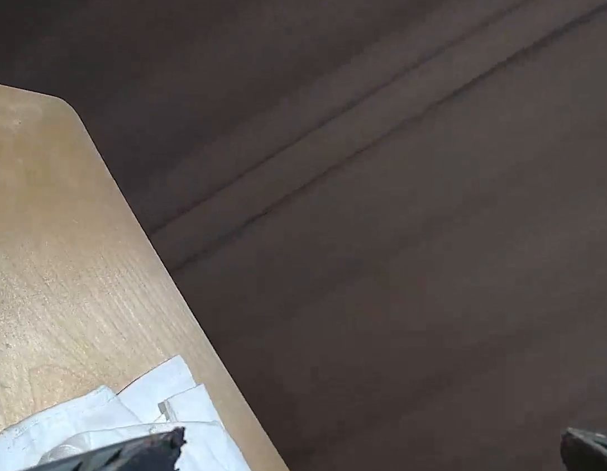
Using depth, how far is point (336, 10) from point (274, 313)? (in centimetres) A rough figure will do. It's about 56 centimetres.
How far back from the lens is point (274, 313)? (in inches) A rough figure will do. Approximately 41 inches.
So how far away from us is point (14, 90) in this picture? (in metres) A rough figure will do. Its depth is about 0.45 metres.
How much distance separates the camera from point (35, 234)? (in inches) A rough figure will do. 15 inches.
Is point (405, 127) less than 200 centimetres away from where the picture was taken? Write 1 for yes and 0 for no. 1
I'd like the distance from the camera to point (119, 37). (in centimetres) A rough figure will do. Roughly 107 centimetres from the viewpoint.
